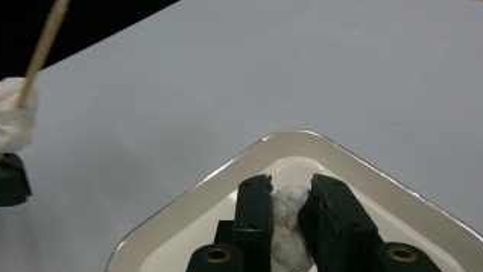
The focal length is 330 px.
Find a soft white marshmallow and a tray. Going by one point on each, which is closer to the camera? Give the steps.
Soft white marshmallow: pixel (11, 119), depth ≈ 13.1 cm
Tray: pixel (292, 154), depth ≈ 21.8 cm
Depths: 13.1 < 21.8
Answer: soft white marshmallow
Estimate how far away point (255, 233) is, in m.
0.07
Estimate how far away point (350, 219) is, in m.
0.08
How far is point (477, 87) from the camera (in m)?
0.23
